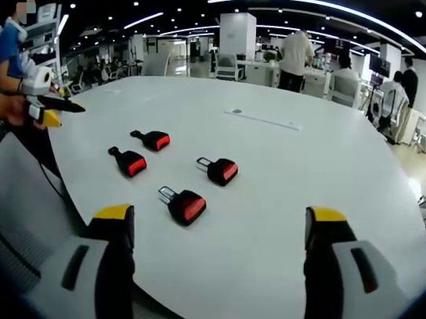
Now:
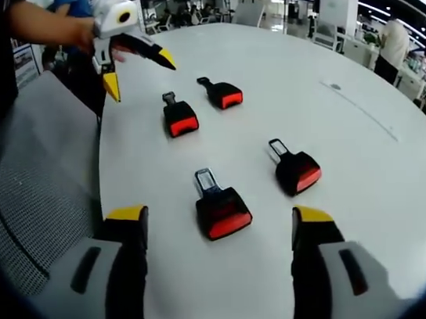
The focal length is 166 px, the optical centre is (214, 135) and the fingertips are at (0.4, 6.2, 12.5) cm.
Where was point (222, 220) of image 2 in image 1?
[188, 206]
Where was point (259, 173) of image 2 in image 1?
[198, 180]
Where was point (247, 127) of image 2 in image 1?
[179, 156]
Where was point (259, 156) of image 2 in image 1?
[193, 171]
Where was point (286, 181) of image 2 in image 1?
[216, 177]
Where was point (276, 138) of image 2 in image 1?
[201, 157]
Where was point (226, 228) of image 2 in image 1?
[193, 210]
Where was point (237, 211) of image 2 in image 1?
[195, 199]
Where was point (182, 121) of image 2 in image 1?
[135, 163]
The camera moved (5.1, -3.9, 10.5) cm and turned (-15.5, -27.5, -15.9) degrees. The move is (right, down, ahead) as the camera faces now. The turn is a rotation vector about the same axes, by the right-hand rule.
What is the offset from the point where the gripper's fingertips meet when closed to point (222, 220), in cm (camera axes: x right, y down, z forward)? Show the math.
Match in image 1: (188, 206)
Lens distortion: small
Corrected for the turn = (188, 206) rotated by (15.5, 27.5, 15.9) degrees = (256, 160)
Disparity in y = 160 - 220 = -60 px
Pixels from centre = 160 - 135 = 25 px
Depth = (focal length × move down - pixels from centre × move ahead) / disparity = (166 × (-3.9) - 25 × 10.5) / (-60) = (-647.4 - 262.5) / (-60) = -909.9 / (-60) = 15.2 cm
Right of the camera ≈ 0.8 cm
Down from the camera ≈ 8.5 cm
Offset = (right, down, depth) - fingertips = (0.8, 8.5, 15.2) - (0.4, 6.2, 12.5) = (0.4, 2.3, 2.7) cm
Would the fingertips close on that exact spot? no
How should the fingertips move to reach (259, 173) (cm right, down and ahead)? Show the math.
Match in image 1: (198, 180)
Lens distortion: small
Corrected for the turn = (198, 180) rotated by (15.5, 27.5, 15.9) degrees = (273, 140)
Disparity in y = 140 - 173 = -33 px
Pixels from centre = 140 - 135 = 5 px
Depth = (focal length × move down - pixels from centre × move ahead) / disparity = (166 × (-3.9) - 5 × 10.5) / (-33) = (-647.4 - 52.5) / (-33) = -699.9 / (-33) = 21.2 cm
Right of the camera ≈ 6.0 cm
Down from the camera ≈ 5.1 cm
Offset = (right, down, depth) - fingertips = (6.0, 5.1, 21.2) - (0.4, 6.2, 12.5) = (5.6, -1.1, 8.7) cm
Would the fingertips close on that exact spot? no
